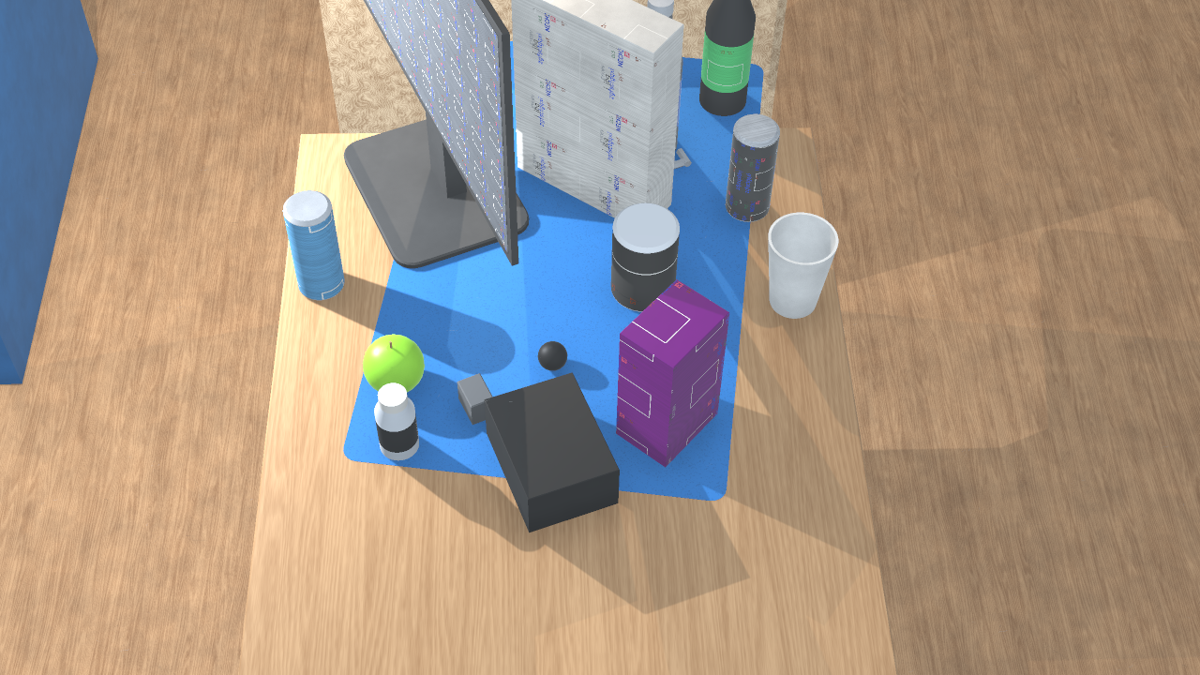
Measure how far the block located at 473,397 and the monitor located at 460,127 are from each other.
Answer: 0.29 m
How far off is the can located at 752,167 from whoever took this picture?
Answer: 1.86 m
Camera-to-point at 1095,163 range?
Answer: 3.09 m
